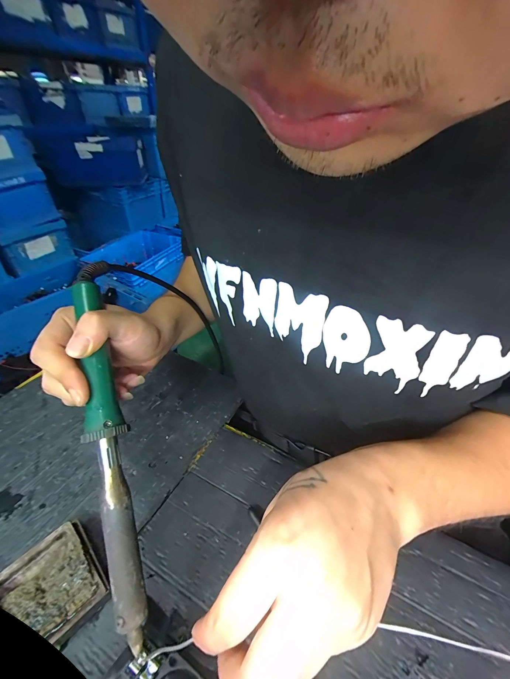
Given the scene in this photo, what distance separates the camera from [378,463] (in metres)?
0.189

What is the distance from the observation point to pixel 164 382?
0.403 metres

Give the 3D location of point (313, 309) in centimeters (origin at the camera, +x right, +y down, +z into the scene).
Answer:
(4.2, -2.1, 20.4)

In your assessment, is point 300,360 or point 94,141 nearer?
point 300,360

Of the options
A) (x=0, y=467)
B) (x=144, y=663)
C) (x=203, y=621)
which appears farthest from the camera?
(x=0, y=467)

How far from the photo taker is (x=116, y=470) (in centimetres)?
20.4

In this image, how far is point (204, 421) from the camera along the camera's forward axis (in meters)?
0.356

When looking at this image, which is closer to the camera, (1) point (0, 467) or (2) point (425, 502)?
(2) point (425, 502)

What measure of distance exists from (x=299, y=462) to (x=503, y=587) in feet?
0.619

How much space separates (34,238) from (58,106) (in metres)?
0.696

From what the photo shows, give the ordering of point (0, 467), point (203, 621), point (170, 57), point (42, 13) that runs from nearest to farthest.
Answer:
point (203, 621) → point (170, 57) → point (0, 467) → point (42, 13)

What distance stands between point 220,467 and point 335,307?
0.716 feet

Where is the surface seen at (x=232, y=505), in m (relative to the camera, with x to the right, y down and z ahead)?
(-0.022, 0.165, 0.281)

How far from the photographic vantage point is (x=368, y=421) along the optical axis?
23.0 cm

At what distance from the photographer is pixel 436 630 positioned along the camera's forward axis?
0.216 metres

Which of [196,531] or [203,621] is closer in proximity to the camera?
[203,621]

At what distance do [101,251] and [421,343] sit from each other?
6.369ft

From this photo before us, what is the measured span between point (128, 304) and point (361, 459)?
781 millimetres

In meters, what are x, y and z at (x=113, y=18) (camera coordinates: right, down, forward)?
(-0.819, -1.856, 1.635)

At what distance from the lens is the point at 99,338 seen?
209 mm

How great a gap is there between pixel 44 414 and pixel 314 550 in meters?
0.363

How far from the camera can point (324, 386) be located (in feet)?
0.766

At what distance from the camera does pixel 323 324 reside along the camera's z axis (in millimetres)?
205
